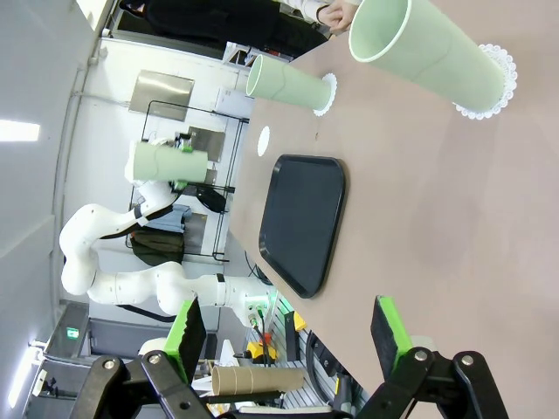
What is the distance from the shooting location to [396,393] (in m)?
0.078

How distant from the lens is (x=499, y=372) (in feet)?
0.733

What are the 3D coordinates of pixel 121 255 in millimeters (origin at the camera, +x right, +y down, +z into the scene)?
(-2269, 536, 4100)

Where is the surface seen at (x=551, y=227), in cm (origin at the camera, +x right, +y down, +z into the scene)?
(23.7, 0.8, 20.4)

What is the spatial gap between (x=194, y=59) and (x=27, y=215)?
2954 mm

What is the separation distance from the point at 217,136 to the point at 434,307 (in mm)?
4254

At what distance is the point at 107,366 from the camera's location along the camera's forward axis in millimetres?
89

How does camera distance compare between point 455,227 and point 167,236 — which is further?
point 167,236

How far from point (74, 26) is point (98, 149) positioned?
5.653 feet

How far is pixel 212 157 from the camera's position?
4.283 m

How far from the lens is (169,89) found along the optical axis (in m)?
3.876

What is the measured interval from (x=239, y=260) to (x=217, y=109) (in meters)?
2.060

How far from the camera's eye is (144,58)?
3676 mm

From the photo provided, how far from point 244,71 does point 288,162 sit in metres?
4.005

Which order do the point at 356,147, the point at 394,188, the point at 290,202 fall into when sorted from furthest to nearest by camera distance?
1. the point at 290,202
2. the point at 356,147
3. the point at 394,188

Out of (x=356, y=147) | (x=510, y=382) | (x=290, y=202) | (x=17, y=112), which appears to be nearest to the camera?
(x=510, y=382)

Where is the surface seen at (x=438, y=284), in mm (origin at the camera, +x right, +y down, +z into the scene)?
(177, 74, 319)

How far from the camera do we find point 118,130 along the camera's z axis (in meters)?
3.773

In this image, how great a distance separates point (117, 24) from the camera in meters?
3.370

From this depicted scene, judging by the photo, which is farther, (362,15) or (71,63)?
(71,63)

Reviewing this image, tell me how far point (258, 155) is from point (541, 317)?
2.920ft

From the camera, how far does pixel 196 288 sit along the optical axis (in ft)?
3.256

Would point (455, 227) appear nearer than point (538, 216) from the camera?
No
